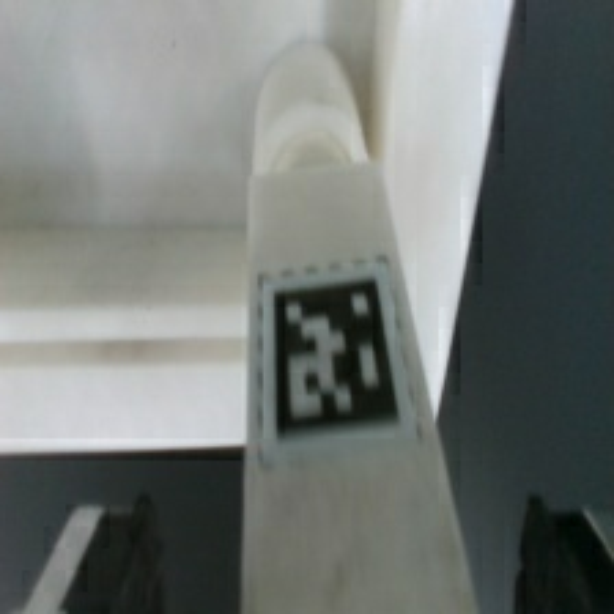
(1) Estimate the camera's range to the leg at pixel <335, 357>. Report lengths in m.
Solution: ~0.078 m
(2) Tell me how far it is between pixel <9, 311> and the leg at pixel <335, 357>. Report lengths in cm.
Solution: ~10.3 cm
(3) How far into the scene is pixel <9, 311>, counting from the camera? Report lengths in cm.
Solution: ~12.5 cm
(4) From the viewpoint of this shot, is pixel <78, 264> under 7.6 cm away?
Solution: no
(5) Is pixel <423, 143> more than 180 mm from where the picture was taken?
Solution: no
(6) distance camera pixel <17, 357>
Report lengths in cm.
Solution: ~12.6 cm
